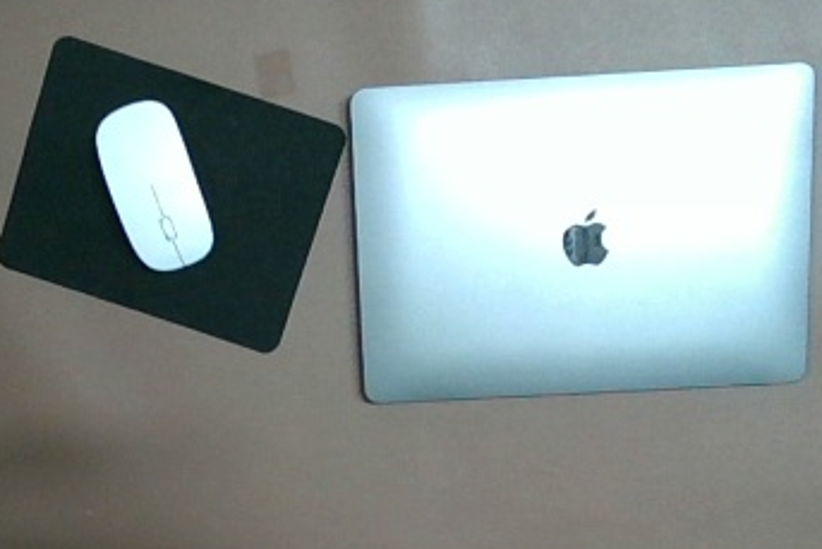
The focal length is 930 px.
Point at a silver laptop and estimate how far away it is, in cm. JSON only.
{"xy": [571, 236], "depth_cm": 62.0}
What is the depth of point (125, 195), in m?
0.612
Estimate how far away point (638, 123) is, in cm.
60.7
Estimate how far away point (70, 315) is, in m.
0.650
